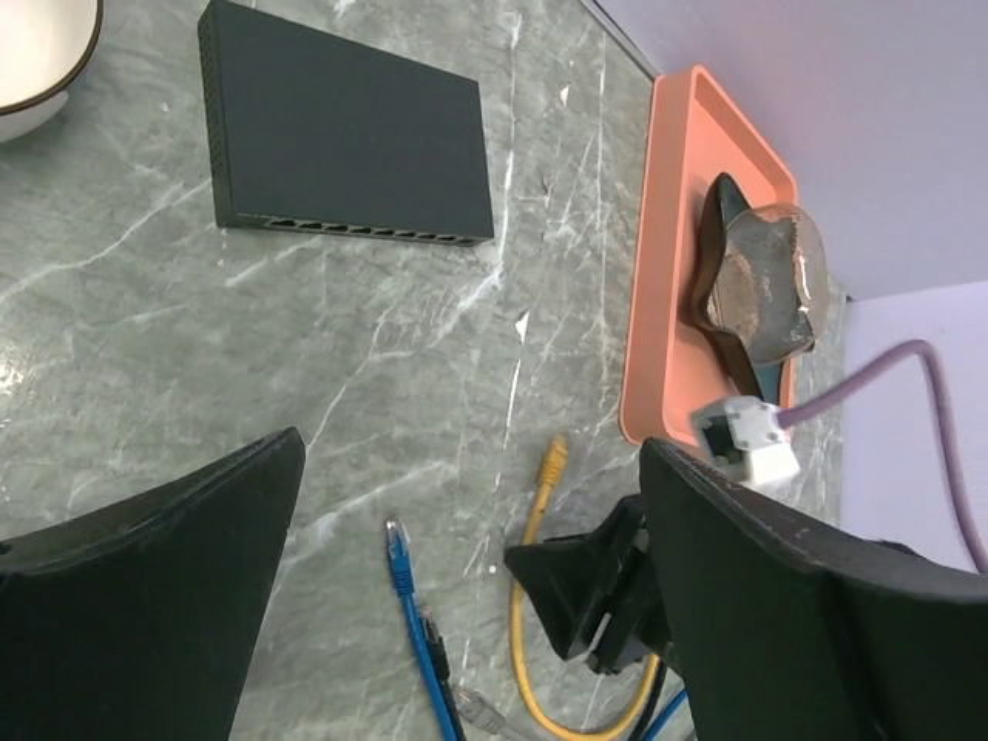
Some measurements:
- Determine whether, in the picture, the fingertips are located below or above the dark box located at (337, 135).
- below
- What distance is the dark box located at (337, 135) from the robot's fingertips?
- 224 millimetres
